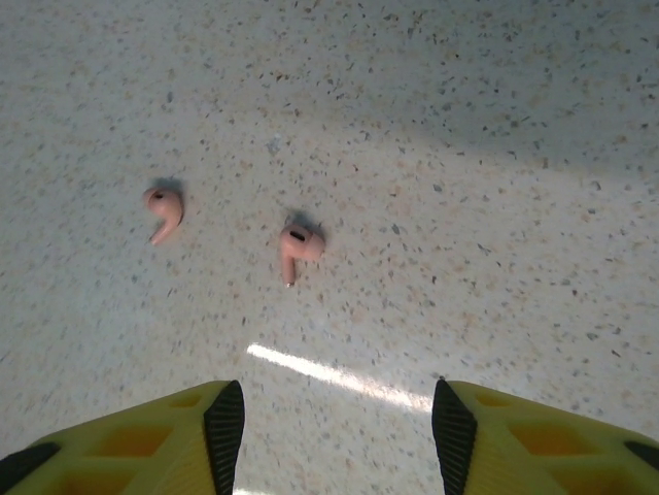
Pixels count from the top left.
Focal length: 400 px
To line the gripper up with the salmon-pink earbud at (x=163, y=201) in its own frame, it must move 0.4 centimetres up.
The left/right gap between the gripper fingers and the salmon-pink earbud at (x=163, y=201) measures 8.8 centimetres left.
